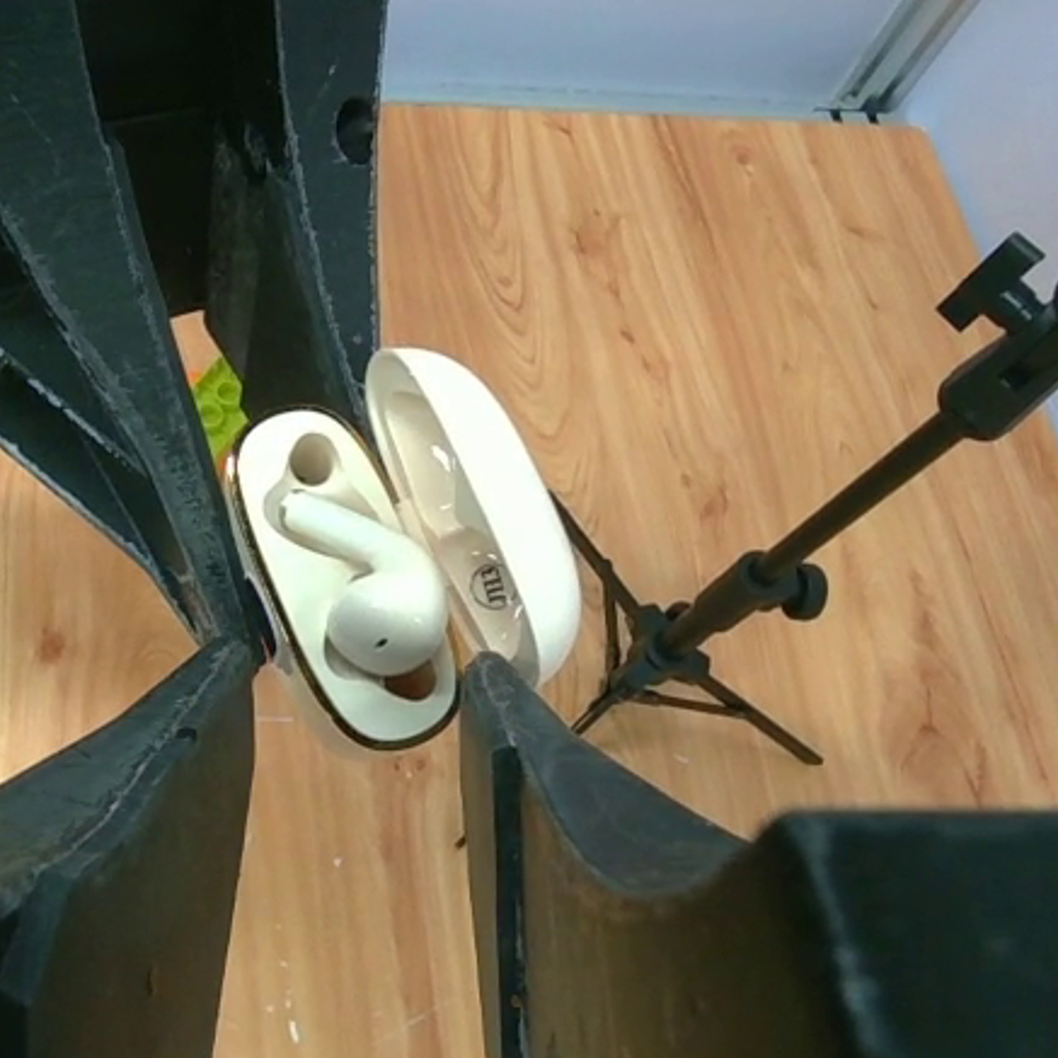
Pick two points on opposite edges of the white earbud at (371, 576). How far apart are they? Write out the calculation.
Actual size ≈ 2.5 cm
Opposite edges: (343, 506), (410, 672)
Size in pixels = sqrt((410 - 343)^2 + (672 - 506)^2) = 179 px
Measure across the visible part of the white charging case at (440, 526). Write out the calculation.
Actual size ≈ 4.2 cm
Opposite edges: (267, 611), (539, 478)
Size in pixels = sqrt((539 - 267)^2 + (611 - 478)^2) = 303 px
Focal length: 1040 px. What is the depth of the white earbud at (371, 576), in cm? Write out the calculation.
Depth = focal length * actual size / size in pixels = 1040 * 2.5 / 179 = 14.5 cm
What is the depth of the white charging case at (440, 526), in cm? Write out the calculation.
Depth = focal length * actual size / size in pixels = 1040 * 4.2 / 303 = 14.4 cm
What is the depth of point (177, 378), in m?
0.149
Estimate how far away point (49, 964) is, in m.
0.066
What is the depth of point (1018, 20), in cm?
65.3
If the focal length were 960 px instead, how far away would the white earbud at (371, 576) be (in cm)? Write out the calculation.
Depth = focal length * actual size / size in pixels = 960 * 2.5 / 179 = 13.4 cm
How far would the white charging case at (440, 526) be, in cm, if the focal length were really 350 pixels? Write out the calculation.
Depth = focal length * actual size / size in pixels = 350 * 4.2 / 303 = 4.9 cm
